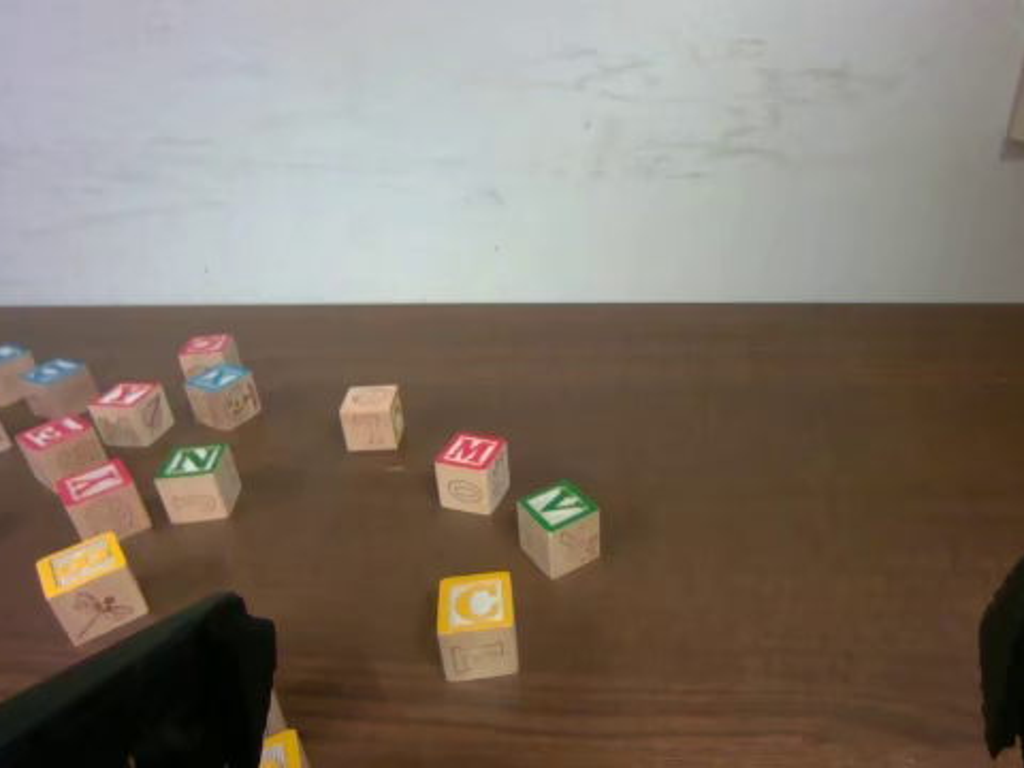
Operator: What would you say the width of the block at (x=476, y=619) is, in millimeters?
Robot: 31
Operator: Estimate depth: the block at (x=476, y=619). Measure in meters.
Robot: 0.28
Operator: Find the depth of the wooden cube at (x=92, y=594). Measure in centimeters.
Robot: 30
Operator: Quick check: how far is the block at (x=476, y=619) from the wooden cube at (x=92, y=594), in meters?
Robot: 0.17
